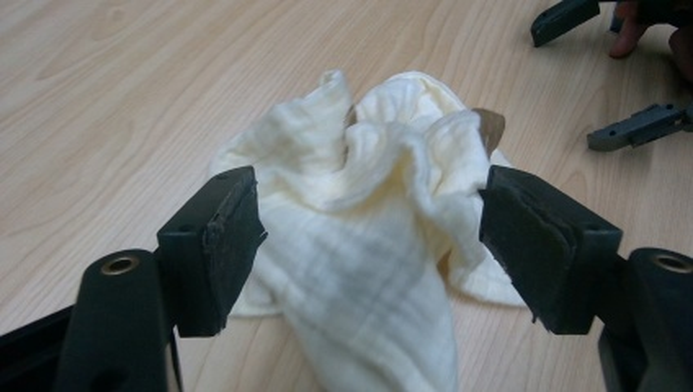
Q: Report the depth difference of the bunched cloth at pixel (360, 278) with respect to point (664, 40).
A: Around -12.0 centimetres
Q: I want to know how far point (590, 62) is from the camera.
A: Around 25.3 centimetres
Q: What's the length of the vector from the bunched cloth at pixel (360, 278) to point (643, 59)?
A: Around 27.5 centimetres
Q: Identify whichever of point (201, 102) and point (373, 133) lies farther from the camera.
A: Point (201, 102)
